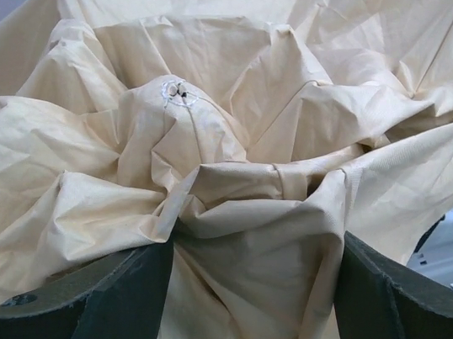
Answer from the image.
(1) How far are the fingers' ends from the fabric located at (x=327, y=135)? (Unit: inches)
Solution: 2.0 inches away.
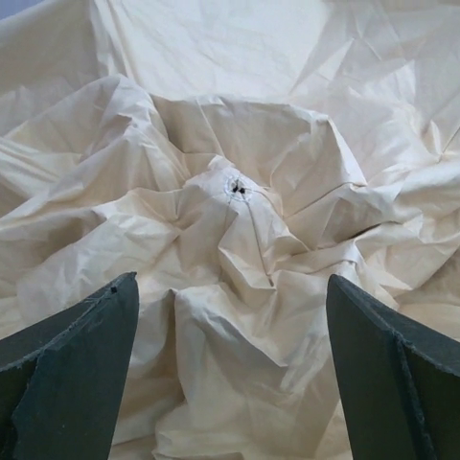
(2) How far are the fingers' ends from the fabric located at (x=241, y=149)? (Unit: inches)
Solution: 3.2 inches away.
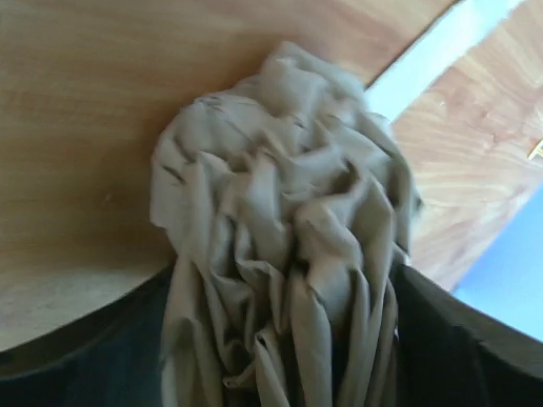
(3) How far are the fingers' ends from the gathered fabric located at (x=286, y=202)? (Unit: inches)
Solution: 2.0 inches away.
